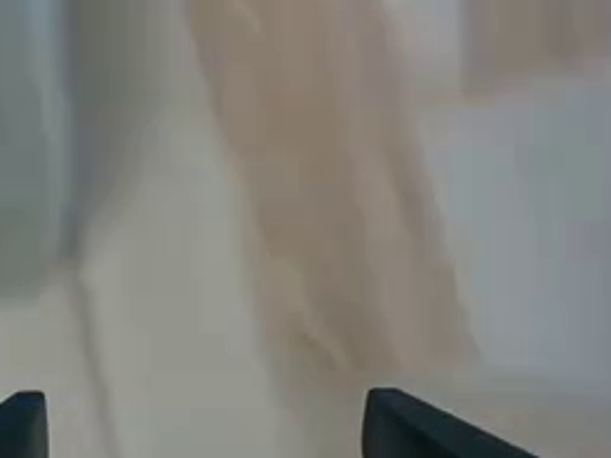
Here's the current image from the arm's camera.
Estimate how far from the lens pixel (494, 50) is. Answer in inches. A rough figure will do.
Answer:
From where the picture was taken, pixel (494, 50) is about 6 inches away.
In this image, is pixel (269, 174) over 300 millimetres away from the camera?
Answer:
no
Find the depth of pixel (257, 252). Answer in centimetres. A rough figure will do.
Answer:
Pixel (257, 252) is at a depth of 17 centimetres.
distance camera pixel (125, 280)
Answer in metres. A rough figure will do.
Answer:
Pixel (125, 280) appears at a camera distance of 0.19 metres.
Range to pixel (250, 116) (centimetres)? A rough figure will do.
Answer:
The range from the camera to pixel (250, 116) is 18 centimetres.
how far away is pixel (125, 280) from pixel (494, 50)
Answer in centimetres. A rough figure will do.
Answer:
Measured in 3D, the distance from pixel (494, 50) to pixel (125, 280) is 10 centimetres.
